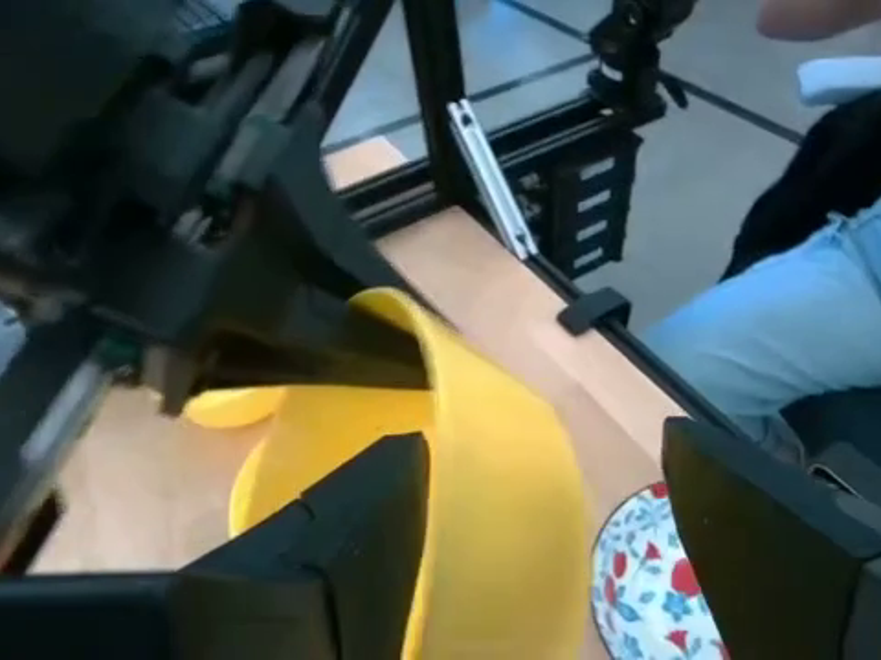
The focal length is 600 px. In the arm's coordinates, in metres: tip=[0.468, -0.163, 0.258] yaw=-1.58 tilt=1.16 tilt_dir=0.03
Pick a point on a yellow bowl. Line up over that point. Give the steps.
Yellow bowl: pixel (443, 457)
Spot straight below the gripper: (542, 500)
Offset right in the picture ≈ -0.018 m
Offset up in the picture ≈ -0.001 m
Picture right, in the arm's axes = (cos(yaw), sin(yaw)) = (cos(-1.58), sin(-1.58)) = (-0.009, -1.000)
Picture up, in the arm's axes = (-sin(yaw), cos(yaw)) = (1.000, -0.009)
Move = offset right × picture right + offset up × picture up = -0.018 × (-0.009, -1.000) + (-0.001) × (1.000, -0.009) = (-0.001, 0.018) m
Target = tip + move = (0.468, -0.163) + (-0.001, 0.018) = (0.467, -0.145) m
Distance to move = √((-0.001)² + 0.018²) = 0.018 m
Lined up to begin with (within 0.02 m)? 0.018 < 0.02, so yes
